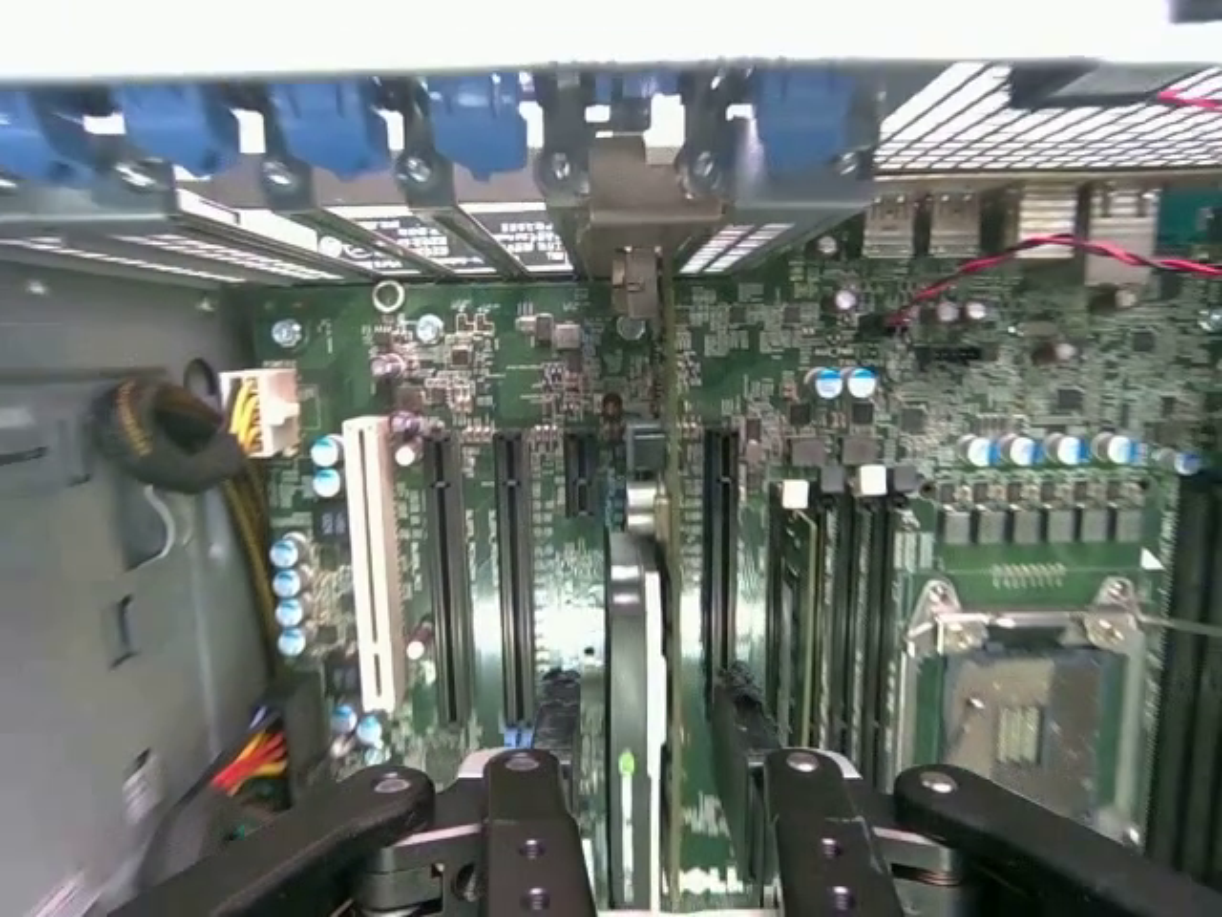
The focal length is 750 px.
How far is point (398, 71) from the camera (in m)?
0.07
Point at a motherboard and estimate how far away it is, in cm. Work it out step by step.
Position in the image: (909, 520)
Opposite edges: (278, 616), (1172, 539)
Size in the image = √((1172 - 278)² + (616 - 539)²) = 897 px
Physical size ≈ 27.1 cm
Distance from the camera = focal length × physical size / size in the image = 750 × 27.1 / 897 = 22.7 cm
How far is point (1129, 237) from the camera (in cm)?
18.6
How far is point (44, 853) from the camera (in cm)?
14.7
